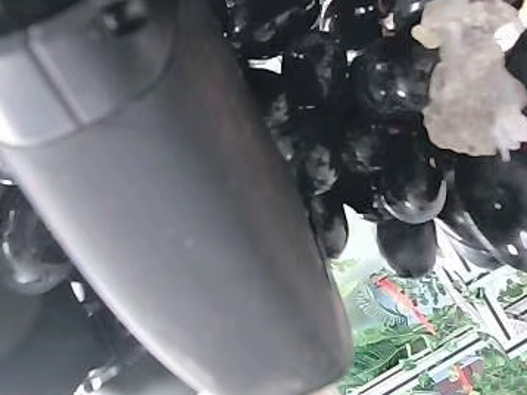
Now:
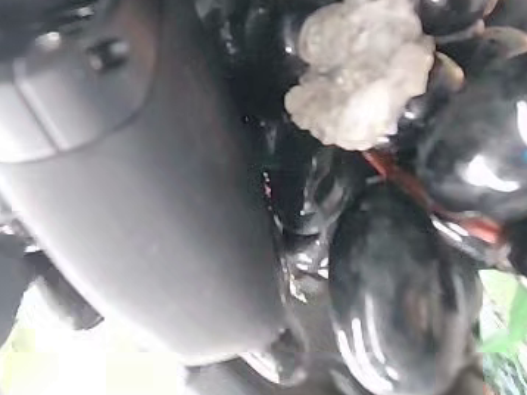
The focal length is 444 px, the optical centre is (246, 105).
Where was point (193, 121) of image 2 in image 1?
moved
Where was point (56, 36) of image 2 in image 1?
moved
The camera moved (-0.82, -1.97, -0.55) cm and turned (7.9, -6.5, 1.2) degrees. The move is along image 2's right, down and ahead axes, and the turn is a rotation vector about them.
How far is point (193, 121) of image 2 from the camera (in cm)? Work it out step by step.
Match in image 1: it moved, so can't triangulate
Estimated depth ≈ 6.3 cm
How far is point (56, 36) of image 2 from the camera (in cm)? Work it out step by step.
Match in image 1: it moved, so can't triangulate
Estimated depth ≈ 5.0 cm
